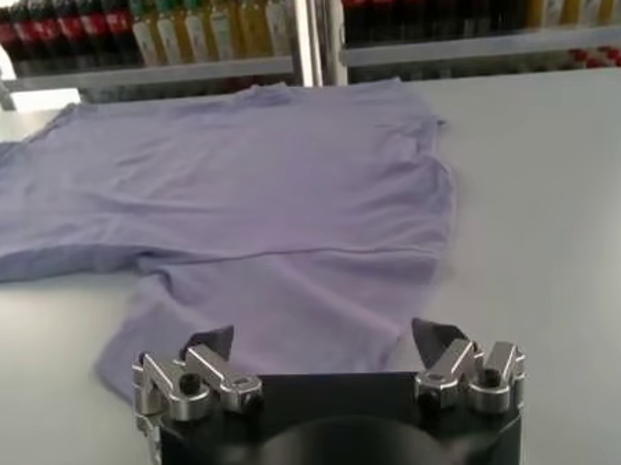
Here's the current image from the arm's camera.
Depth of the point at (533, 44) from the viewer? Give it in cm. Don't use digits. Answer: one hundred three centimetres
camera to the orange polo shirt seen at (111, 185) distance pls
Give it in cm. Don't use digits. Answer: orange polo shirt not found
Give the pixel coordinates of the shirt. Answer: (241, 185)
